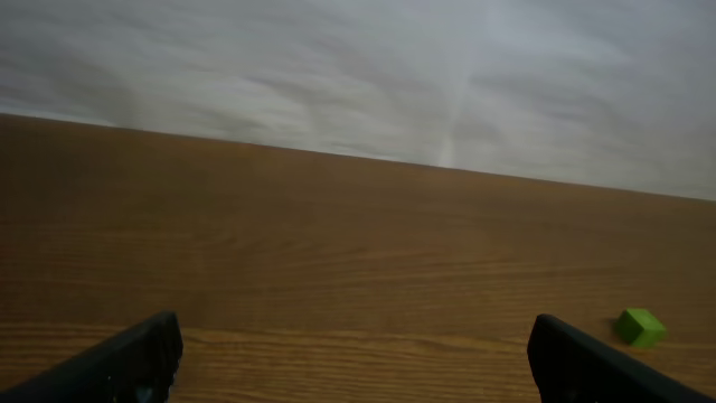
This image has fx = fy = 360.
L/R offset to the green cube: right: 0.27 metres
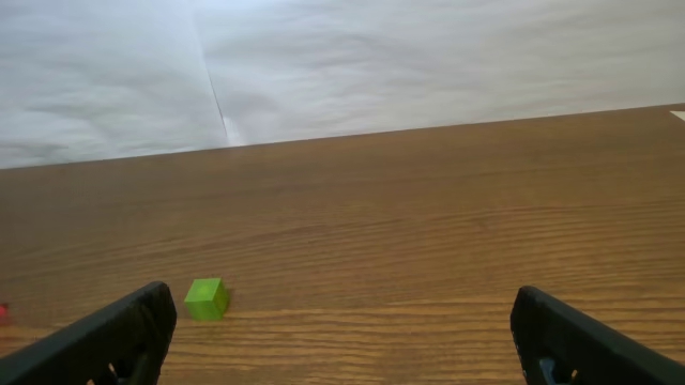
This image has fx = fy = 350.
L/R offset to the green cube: left: 0.12 metres
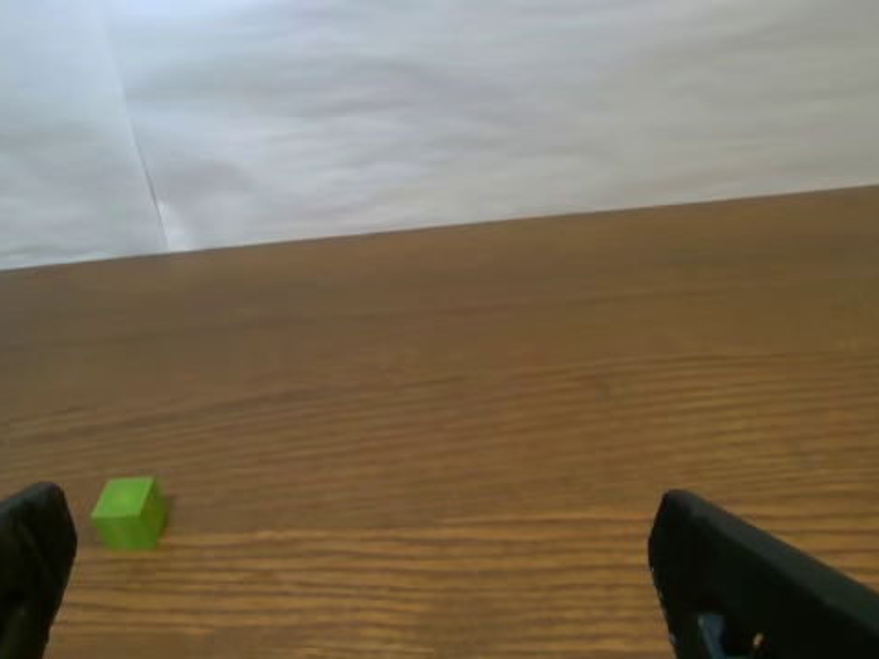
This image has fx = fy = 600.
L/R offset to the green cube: left: 0.12 metres
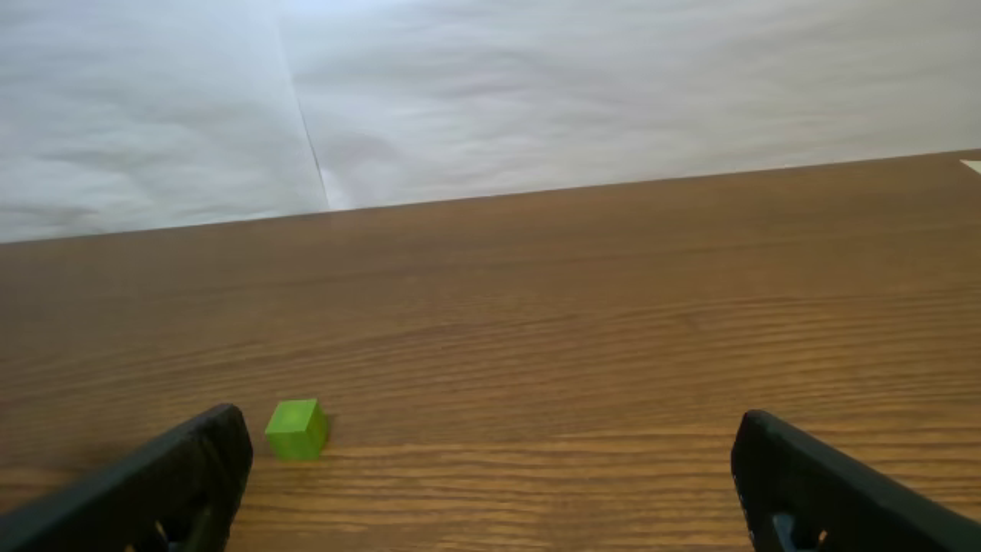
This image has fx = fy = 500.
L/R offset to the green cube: left: 0.12 metres
